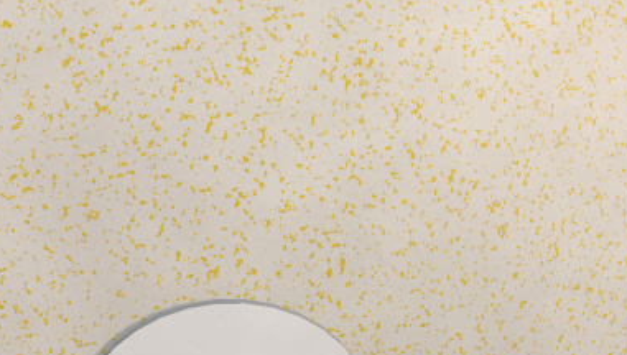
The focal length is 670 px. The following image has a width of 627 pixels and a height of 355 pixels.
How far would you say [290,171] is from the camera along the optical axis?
0.632 feet

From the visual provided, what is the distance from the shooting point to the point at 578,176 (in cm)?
21.3

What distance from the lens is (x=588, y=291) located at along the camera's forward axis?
221 mm

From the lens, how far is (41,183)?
178 mm

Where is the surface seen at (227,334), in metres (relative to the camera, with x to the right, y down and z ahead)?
(-0.024, 0.046, 0.192)

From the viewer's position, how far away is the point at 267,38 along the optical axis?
7.29 inches

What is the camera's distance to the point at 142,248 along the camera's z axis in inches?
7.37

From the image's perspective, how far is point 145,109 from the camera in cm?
18.1

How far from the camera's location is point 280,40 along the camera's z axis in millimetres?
186

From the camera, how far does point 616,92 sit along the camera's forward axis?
0.693 ft
